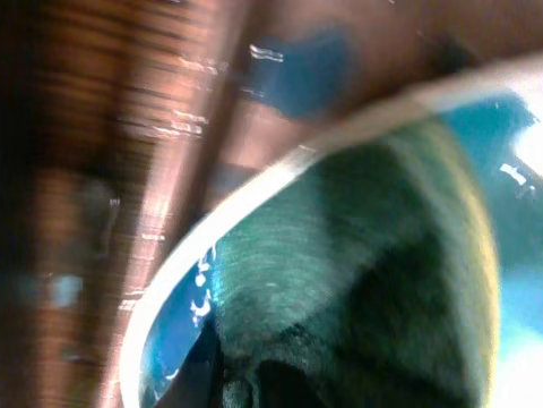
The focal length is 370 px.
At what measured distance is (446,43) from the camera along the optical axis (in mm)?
73

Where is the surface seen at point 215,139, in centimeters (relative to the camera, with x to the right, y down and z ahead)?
(-1.2, -1.4, 8.0)

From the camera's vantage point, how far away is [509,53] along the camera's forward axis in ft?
0.244

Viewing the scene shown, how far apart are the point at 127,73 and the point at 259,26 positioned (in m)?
0.028

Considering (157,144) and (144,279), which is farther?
(144,279)

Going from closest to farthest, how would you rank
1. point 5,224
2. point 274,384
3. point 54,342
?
point 274,384, point 5,224, point 54,342

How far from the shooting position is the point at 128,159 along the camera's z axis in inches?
3.23

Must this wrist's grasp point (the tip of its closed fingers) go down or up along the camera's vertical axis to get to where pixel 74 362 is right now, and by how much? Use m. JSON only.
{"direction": "down", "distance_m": 0.020}

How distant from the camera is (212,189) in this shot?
0.086m

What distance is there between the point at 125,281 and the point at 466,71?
0.097 m

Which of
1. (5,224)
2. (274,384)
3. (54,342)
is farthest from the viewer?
(54,342)

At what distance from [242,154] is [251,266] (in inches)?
1.06

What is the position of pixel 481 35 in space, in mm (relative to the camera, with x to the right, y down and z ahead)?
(40, -32, 73)

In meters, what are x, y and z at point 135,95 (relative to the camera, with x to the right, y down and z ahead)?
(-0.029, -0.023, 0.075)

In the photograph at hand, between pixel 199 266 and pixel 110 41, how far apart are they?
56 mm

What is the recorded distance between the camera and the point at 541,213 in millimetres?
95

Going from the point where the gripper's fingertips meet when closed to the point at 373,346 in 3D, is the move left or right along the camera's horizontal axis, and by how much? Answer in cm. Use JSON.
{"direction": "right", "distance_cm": 3.4}

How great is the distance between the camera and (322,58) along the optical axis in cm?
7.3

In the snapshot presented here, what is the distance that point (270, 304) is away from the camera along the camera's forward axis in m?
0.087

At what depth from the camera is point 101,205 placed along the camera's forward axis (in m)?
0.088

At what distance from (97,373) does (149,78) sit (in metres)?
0.105

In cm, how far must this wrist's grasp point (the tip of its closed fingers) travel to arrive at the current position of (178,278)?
2.2

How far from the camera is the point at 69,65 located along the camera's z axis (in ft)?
0.231

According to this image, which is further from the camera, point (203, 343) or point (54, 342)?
point (54, 342)

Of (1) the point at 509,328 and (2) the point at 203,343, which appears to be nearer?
(2) the point at 203,343

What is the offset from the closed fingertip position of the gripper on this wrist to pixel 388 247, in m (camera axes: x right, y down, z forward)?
(0.038, -0.023, 0.000)

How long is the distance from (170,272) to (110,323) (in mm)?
31
